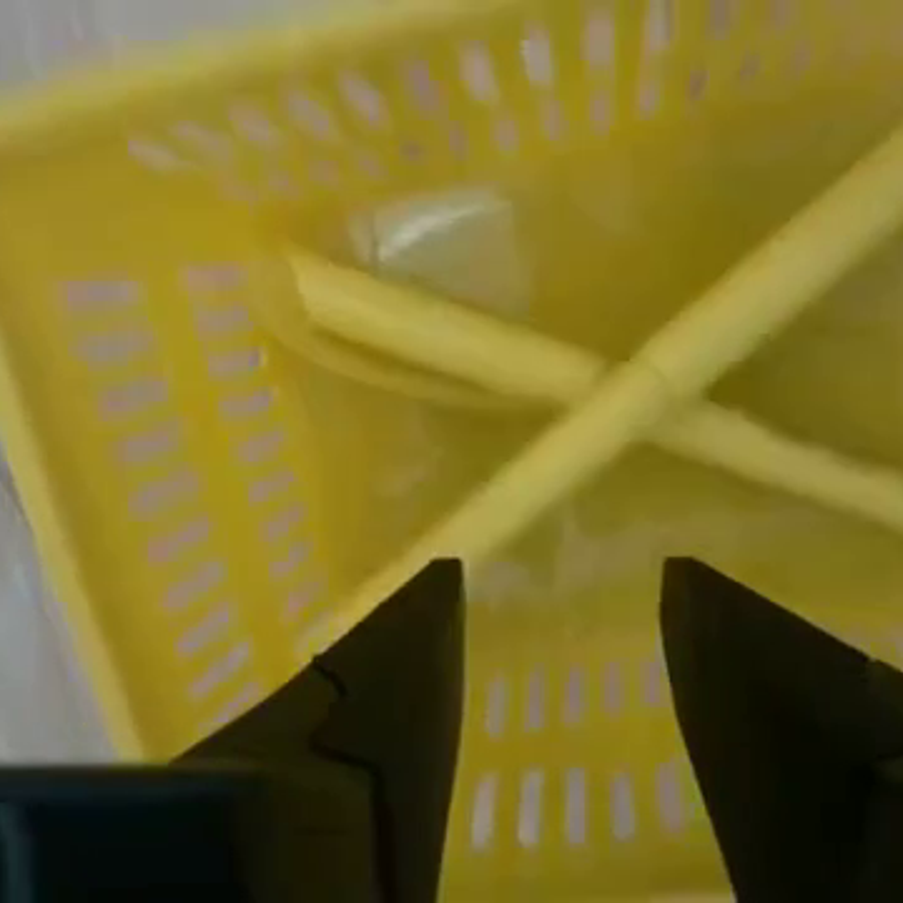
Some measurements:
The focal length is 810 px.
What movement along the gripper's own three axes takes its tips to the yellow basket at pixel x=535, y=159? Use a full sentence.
For the tool tip to get to the yellow basket at pixel x=535, y=159, move it 0.1 in left, 2.2 in up and 2.0 in forward.
